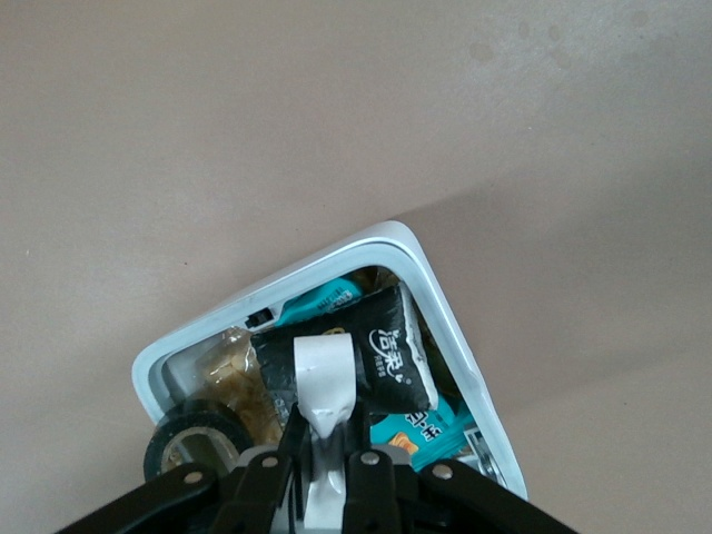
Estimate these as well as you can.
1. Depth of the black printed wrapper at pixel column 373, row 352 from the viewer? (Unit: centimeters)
17.1 centimeters
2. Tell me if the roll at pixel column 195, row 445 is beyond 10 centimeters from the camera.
yes
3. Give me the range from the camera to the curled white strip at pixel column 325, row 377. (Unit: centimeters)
14.6 centimeters
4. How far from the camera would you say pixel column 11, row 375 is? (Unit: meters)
0.351 meters
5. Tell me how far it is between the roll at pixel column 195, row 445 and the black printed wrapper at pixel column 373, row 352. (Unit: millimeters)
95 millimeters
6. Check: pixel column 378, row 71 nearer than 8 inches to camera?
no
